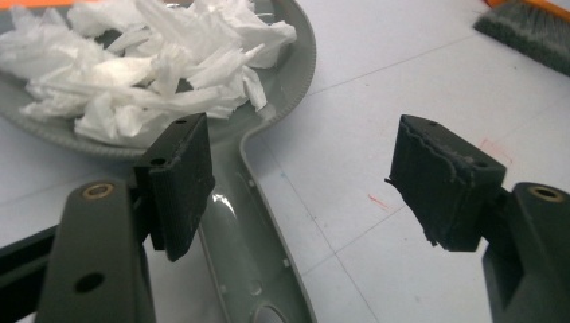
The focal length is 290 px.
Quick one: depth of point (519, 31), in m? It's 0.275 m away.
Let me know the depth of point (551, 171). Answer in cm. It's about 21.1 cm away.
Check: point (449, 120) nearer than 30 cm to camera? Yes
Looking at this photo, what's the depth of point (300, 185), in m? 0.161 m, roughly.
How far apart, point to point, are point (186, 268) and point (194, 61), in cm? Best guess: 10.3 cm.
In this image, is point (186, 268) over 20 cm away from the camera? No
